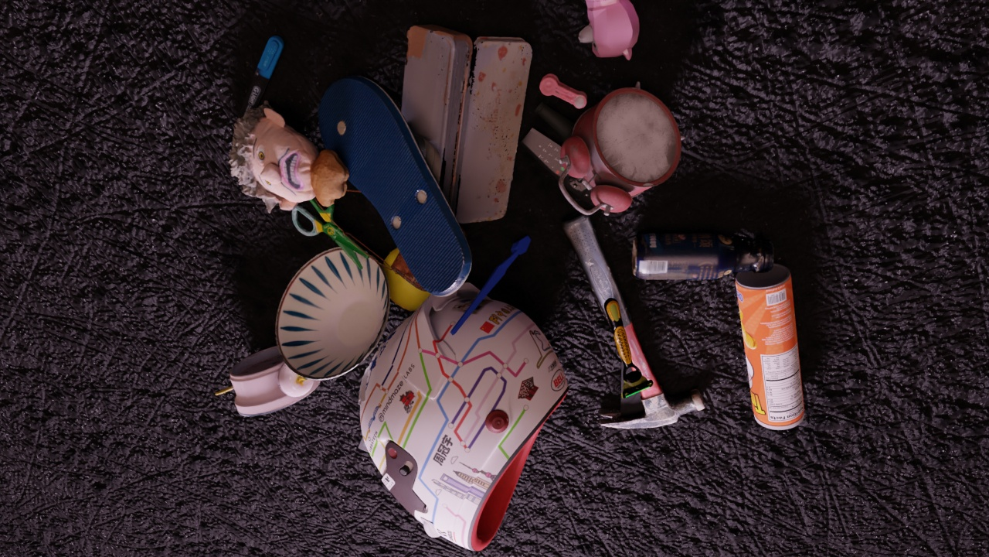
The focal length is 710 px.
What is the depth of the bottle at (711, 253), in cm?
84.6
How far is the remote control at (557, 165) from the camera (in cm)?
83.9
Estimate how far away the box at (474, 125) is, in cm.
82.1
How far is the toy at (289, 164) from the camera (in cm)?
83.0
